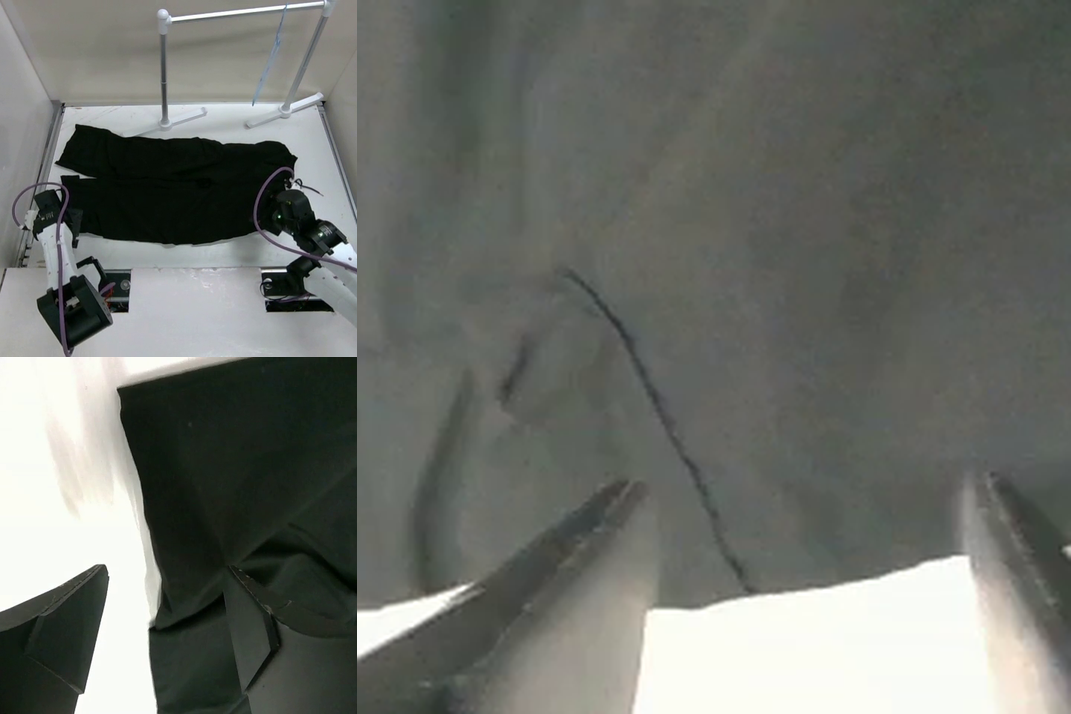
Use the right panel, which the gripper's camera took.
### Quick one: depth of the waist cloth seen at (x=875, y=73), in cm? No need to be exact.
24

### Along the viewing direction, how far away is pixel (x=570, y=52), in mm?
299

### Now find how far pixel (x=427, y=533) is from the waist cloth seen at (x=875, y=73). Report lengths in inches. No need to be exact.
9

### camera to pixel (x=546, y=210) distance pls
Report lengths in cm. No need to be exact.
32

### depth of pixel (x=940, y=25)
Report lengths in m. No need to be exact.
0.23

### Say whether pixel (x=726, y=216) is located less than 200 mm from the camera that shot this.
nope

